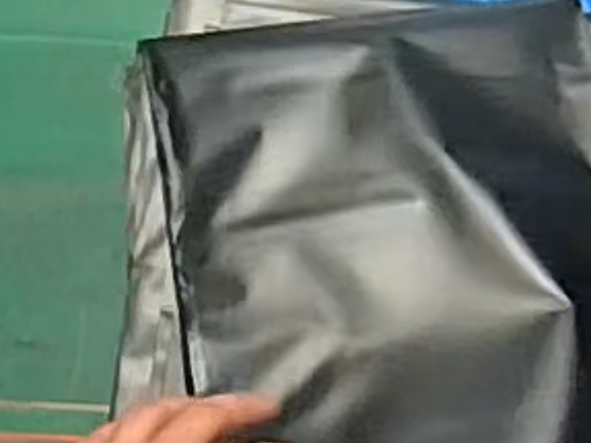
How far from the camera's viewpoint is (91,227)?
0.64 metres

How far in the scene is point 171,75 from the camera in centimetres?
66.7

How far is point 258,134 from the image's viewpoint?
0.64 metres

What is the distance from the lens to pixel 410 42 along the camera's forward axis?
671 millimetres

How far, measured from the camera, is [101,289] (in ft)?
2.05

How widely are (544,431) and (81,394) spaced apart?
0.766ft

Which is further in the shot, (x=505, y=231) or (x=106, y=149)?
(x=106, y=149)

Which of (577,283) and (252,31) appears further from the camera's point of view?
(252,31)

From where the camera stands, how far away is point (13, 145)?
66.2 cm

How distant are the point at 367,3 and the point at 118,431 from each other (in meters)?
0.32

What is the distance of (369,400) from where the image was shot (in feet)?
1.83

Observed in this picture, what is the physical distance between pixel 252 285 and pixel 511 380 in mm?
139

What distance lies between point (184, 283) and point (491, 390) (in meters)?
0.17

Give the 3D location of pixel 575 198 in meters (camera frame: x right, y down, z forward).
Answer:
(0.144, -0.011, 0.613)

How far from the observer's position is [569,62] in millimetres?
678

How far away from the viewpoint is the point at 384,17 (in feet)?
2.27

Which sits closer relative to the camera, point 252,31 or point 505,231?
point 505,231

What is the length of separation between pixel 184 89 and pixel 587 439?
0.943 feet

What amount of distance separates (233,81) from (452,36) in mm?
127

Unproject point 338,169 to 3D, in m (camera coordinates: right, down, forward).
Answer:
(0.023, -0.027, 0.624)

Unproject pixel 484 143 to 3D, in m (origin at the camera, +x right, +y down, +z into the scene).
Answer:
(0.099, -0.041, 0.624)
